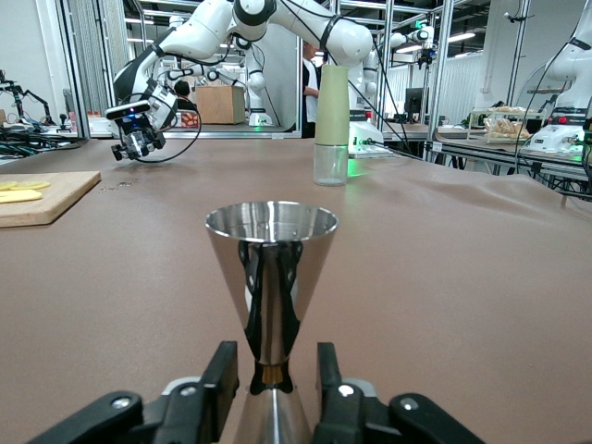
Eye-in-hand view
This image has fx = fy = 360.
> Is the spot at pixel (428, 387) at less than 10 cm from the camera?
No
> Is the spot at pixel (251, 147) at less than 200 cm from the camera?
Yes
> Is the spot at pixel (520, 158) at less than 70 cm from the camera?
No
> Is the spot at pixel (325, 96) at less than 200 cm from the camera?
Yes
